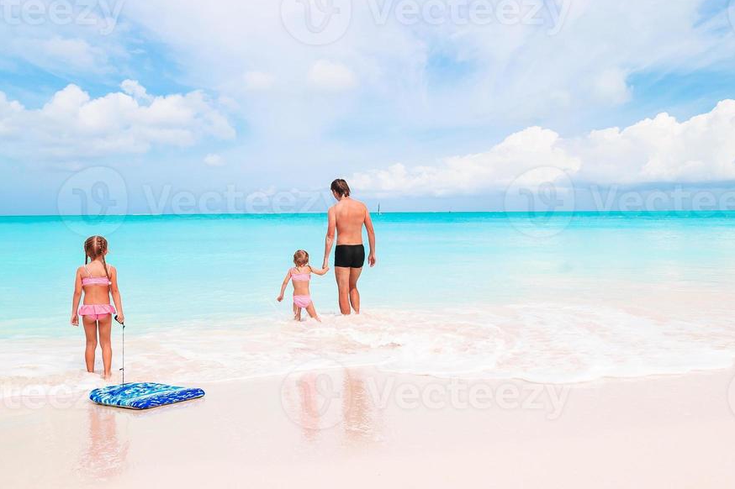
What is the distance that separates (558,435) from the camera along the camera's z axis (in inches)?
178

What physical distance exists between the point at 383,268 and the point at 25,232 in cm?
4671

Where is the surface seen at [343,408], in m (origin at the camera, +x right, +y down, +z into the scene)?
(-0.21, 1.44, 5.32)

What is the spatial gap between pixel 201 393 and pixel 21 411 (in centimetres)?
155

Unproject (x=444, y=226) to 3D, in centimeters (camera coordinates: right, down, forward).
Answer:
(961, -220, 7543)

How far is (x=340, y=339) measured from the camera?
8.41 meters

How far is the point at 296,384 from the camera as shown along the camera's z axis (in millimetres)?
6172

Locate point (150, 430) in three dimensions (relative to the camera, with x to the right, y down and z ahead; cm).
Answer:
(-172, 148, 487)

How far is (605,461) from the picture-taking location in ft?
13.3

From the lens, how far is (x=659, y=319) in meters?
9.54

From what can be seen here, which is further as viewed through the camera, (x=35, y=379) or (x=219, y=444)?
(x=35, y=379)

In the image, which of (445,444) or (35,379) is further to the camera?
(35,379)

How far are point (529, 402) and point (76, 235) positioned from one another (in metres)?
49.8

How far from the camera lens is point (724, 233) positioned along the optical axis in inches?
1706

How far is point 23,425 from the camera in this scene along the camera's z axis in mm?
5064

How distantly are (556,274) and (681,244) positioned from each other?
56.6ft

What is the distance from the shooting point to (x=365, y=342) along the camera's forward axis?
8.15 m

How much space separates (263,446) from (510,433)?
1.83 metres

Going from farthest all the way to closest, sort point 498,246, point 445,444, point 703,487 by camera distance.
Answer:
1. point 498,246
2. point 445,444
3. point 703,487

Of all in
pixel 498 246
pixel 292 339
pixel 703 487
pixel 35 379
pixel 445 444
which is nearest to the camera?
pixel 703 487

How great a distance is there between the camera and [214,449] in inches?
174

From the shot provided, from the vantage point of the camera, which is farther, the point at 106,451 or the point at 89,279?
the point at 89,279

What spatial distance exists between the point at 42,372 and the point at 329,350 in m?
3.29
